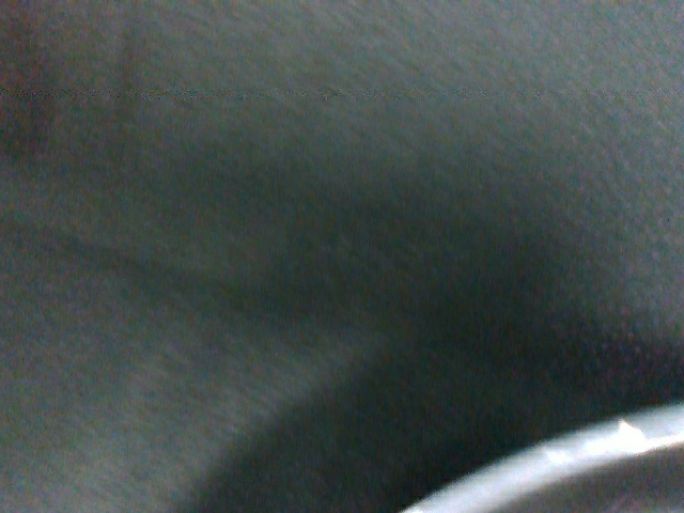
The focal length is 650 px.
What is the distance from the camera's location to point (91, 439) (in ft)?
0.46

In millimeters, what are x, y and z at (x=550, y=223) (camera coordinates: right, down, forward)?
(43, -7, 135)

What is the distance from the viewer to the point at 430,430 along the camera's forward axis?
136mm

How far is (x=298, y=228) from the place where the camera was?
0.449 feet

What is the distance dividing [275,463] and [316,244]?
0.154 feet

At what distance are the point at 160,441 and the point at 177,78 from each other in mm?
77

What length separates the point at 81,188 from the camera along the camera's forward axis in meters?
0.14

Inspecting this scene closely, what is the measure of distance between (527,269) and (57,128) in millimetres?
103

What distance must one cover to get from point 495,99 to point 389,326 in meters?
0.05

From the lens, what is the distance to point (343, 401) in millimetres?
137

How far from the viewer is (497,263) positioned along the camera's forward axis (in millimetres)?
136

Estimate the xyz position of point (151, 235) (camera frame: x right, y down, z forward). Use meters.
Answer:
(-0.041, -0.005, 0.138)

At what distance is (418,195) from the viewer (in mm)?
136

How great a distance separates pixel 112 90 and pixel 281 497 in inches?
3.65

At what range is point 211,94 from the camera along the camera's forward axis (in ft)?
0.45

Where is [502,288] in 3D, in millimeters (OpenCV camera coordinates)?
(33, 6, 136)

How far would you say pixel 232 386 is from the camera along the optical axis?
0.14m

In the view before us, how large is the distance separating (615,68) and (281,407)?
0.10 meters
